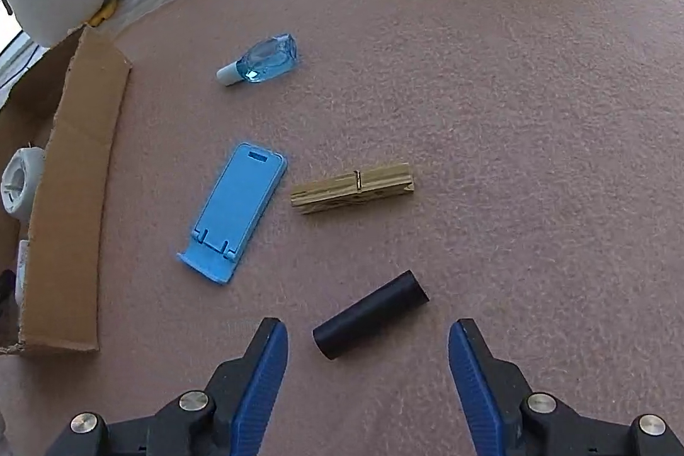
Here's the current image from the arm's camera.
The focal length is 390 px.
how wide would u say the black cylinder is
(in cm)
1.6

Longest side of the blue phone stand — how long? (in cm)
7.8

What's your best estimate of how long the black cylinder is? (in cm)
5.1

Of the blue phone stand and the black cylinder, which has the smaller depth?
black cylinder

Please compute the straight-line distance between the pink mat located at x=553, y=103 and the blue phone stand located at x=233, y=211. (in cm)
18.2

